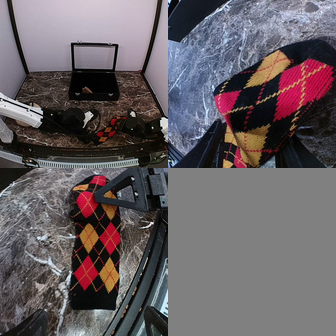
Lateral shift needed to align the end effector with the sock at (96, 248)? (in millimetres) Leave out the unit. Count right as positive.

+3

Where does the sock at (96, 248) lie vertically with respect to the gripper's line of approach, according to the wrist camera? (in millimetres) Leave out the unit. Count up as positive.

+10

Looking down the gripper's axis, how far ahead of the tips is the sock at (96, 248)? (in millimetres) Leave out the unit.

123

